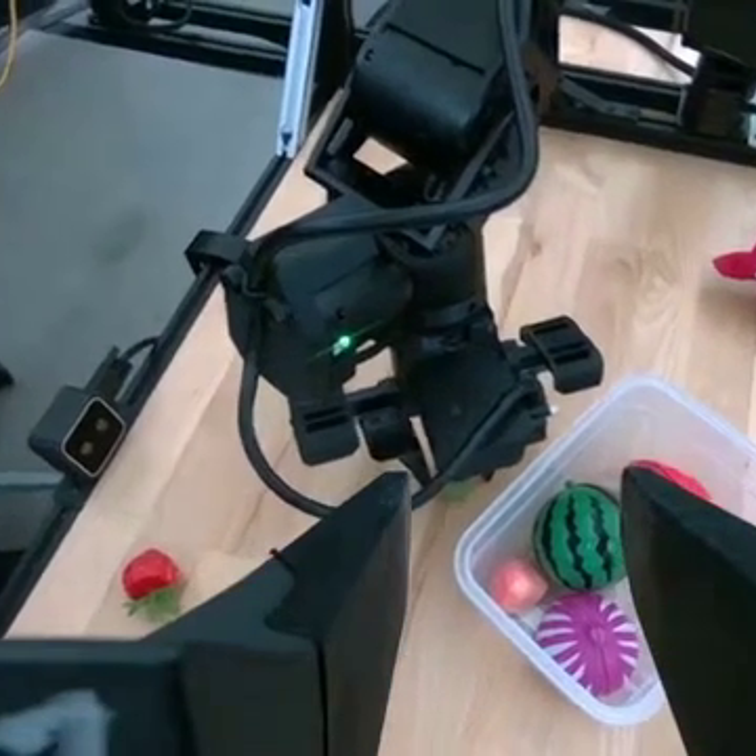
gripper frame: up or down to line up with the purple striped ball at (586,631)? down
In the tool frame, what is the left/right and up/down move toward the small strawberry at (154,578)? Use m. left 0.184m and down 0.193m
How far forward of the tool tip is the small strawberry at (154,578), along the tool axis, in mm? 237mm
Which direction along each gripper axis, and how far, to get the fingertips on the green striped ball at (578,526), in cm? right 6.2cm, down 15.2cm and forward 23.0cm
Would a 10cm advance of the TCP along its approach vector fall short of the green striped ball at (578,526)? yes
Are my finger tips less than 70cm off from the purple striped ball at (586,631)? yes
